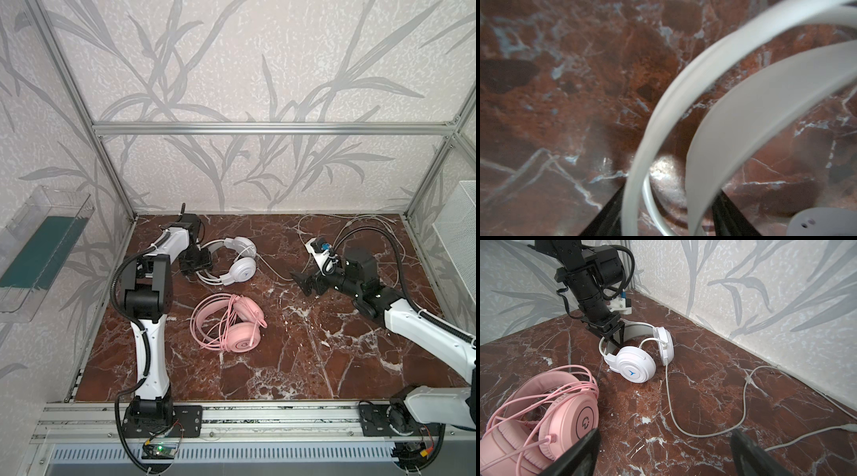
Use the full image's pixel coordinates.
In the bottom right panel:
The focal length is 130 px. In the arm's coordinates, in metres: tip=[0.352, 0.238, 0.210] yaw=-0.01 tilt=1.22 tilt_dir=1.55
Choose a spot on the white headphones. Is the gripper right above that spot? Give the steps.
White headphones: pixel (635, 366)
Spot straight below the gripper: (661, 469)
Error right in the image ≈ -0.058 m
Error up in the image ≈ 0.162 m
Image right, in the arm's axes = (cos(yaw), sin(yaw)) = (cos(-0.01), sin(-0.01)) = (1.000, -0.010)
Image up, in the arm's axes = (-sin(yaw), cos(yaw)) = (0.010, 1.000)
Move = error right · image right + error up · image up = -0.058 · (1.000, -0.010) + 0.162 · (0.010, 1.000) = (-0.056, 0.163) m
Goal = tip + move = (0.352, 0.238) + (-0.056, 0.163) = (0.296, 0.401) m
Distance to move = √((-0.056)² + 0.163²) = 0.172 m
Lined up (within 0.02 m)? 0.172 ≥ 0.02, so no
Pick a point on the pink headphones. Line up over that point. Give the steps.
Pink headphones: pixel (541, 424)
Spot straight below the gripper: (661, 469)
Error right in the image ≈ -0.168 m
Error up in the image ≈ 0.039 m
Image right, in the arm's axes = (cos(yaw), sin(yaw)) = (cos(-0.01), sin(-0.01)) = (1.000, -0.010)
Image up, in the arm's axes = (-sin(yaw), cos(yaw)) = (0.010, 1.000)
Move = error right · image right + error up · image up = -0.168 · (1.000, -0.010) + 0.039 · (0.010, 1.000) = (-0.168, 0.041) m
Goal = tip + move = (0.352, 0.238) + (-0.168, 0.041) = (0.184, 0.279) m
Distance to move = √((-0.168)² + 0.041²) = 0.173 m
Lined up before the move (within 0.02 m)? 0.173 ≥ 0.02, so no
